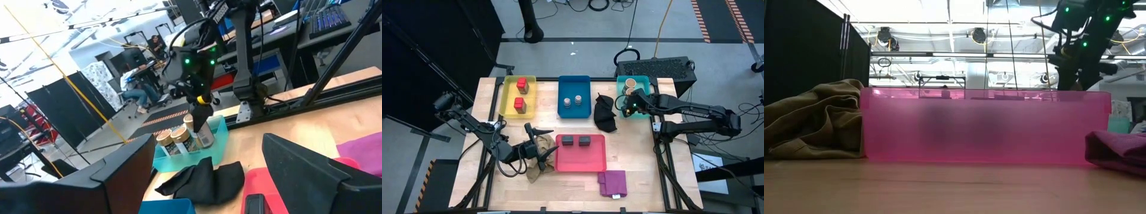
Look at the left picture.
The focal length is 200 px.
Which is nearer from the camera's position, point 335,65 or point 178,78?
point 178,78

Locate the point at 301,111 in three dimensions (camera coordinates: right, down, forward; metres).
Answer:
(0.337, 0.012, 0.591)

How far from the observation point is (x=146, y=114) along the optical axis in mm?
4645

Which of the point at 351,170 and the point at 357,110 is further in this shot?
the point at 357,110

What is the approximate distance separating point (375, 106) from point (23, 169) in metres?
3.859

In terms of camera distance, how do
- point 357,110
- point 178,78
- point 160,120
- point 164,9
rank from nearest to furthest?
point 178,78 < point 357,110 < point 160,120 < point 164,9

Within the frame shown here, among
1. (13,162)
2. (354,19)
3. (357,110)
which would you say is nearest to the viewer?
(357,110)

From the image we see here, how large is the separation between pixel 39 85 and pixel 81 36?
1.571m

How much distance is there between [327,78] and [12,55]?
5.878 meters

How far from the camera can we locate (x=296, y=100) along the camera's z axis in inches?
24.95

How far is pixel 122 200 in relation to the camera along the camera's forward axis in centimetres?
6.6

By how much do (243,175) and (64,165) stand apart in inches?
121.02

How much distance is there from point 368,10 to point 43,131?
10.566ft

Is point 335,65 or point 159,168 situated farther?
point 159,168

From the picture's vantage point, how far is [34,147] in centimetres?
261.6

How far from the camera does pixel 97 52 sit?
201.00 inches

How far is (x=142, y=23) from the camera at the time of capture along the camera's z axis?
16.814 ft

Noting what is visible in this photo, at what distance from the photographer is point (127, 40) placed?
512.8 cm

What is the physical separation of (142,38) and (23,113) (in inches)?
133.80

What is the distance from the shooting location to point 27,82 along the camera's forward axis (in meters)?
4.502

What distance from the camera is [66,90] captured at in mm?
5011

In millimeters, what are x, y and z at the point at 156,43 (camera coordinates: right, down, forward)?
(-885, -1612, 5000)

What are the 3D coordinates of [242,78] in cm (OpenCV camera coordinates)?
(16.2, -9.0, 61.3)
